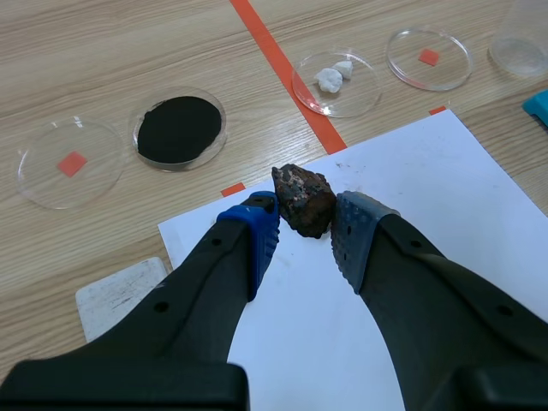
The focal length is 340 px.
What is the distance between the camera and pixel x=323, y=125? 31.2cm
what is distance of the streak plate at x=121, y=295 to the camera 22.9cm
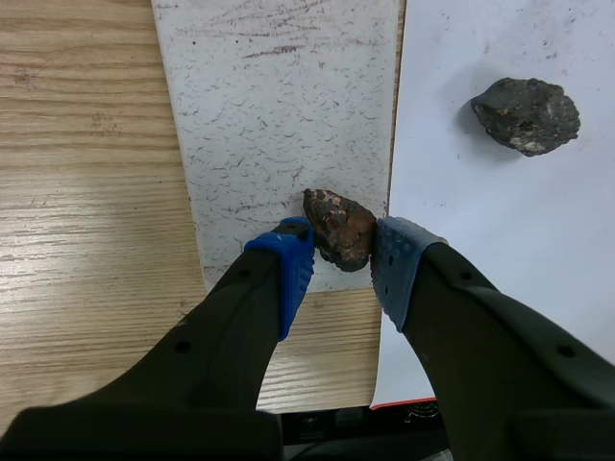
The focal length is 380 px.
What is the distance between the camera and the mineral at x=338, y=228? 12.5cm
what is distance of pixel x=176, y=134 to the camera 11.5cm
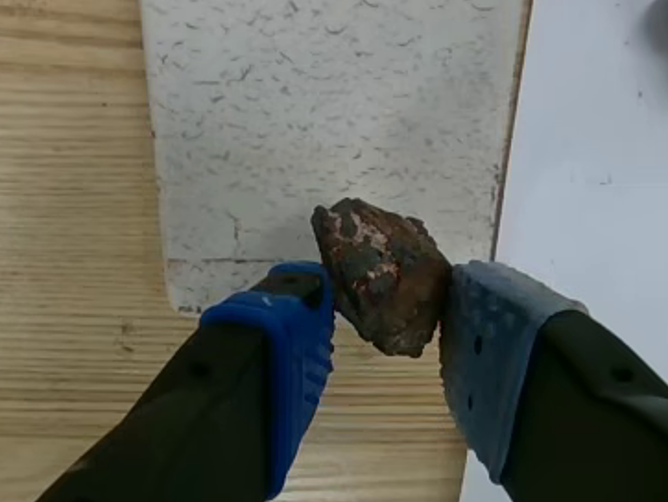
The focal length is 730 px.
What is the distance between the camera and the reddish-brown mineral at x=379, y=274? 12.7cm
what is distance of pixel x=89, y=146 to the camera 13.6cm
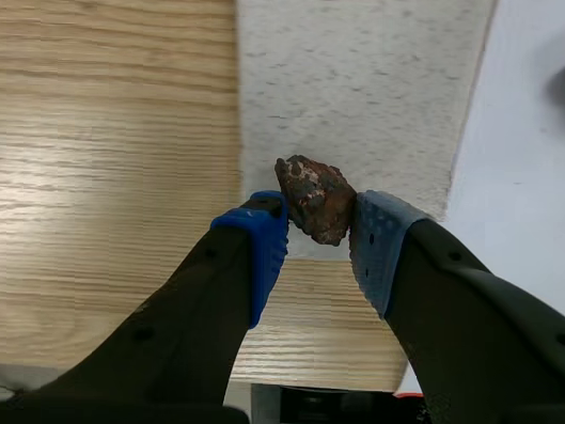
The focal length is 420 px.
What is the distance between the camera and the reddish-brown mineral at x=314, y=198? 12.7cm
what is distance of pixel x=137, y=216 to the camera 14.3cm
